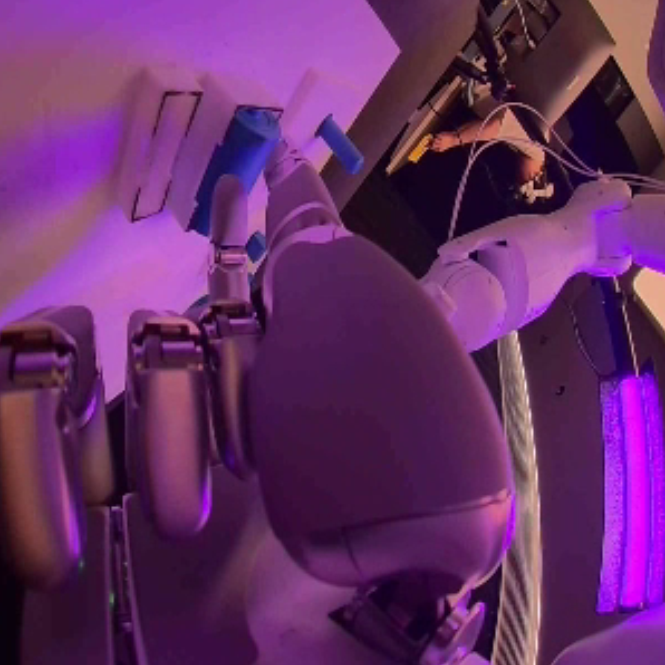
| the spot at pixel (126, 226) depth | 4.8 in |
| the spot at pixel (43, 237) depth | 3.1 in |
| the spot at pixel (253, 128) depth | 4.3 in |
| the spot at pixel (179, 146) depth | 3.9 in |
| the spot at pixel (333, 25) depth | 5.4 in |
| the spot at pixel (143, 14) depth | 2.2 in |
